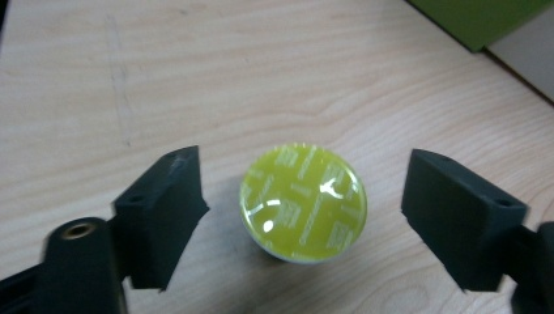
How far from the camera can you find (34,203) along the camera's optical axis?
5.81 inches

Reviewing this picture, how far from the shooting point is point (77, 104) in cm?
18.8

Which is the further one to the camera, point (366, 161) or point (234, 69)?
point (234, 69)

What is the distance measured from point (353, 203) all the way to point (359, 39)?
17.7 cm

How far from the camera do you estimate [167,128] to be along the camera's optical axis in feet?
0.586

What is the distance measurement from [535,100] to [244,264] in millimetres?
242

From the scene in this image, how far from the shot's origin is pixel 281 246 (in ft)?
0.367

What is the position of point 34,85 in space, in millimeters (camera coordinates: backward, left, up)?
(-195, 168, 50)

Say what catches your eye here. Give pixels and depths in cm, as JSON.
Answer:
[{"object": "yellow-lidded capsule", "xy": [302, 200], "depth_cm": 12.2}]

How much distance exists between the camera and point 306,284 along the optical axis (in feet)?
0.433

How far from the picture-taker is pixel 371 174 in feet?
0.549

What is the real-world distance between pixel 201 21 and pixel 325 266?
22.5cm

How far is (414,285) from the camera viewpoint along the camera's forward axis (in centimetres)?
13.4

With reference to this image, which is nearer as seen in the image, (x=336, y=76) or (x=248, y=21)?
(x=336, y=76)

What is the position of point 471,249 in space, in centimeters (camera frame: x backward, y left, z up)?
(-6.9, -4.7, -2.2)

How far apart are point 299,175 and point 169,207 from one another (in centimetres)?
6.6

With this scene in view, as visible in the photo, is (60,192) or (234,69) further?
(234,69)

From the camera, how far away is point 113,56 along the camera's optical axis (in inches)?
8.52
